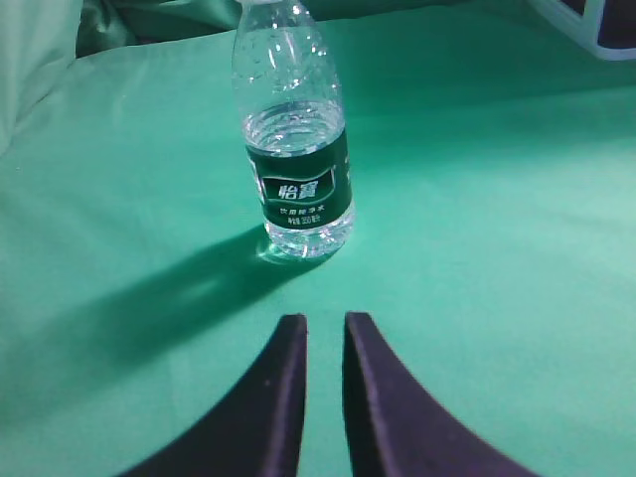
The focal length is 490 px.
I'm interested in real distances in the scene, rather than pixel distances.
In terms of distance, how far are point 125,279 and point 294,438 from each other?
0.285 metres

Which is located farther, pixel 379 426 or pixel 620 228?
pixel 620 228

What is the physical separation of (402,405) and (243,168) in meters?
0.360

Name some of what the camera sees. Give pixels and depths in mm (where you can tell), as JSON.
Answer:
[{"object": "chest", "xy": [596, 24], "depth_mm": 499}, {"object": "clear water bottle", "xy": [295, 149]}]

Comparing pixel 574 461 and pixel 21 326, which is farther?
pixel 21 326

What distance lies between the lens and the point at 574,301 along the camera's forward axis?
0.270 m

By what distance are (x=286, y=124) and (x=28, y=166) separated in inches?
13.29

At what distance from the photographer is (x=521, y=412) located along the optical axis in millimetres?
227

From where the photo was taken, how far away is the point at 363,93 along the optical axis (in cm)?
49.9

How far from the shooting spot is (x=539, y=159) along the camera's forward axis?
37.2 cm

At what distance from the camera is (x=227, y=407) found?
0.251ft

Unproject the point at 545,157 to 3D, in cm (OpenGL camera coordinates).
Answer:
(17.2, 4.9, -37.3)

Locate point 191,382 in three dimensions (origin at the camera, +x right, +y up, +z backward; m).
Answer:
(-0.068, -0.086, -0.264)

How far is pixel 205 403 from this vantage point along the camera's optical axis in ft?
0.829

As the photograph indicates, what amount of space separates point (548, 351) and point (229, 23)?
0.623 meters

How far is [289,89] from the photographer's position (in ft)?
0.816

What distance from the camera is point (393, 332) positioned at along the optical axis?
27.0 centimetres

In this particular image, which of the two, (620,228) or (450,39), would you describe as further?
(450,39)
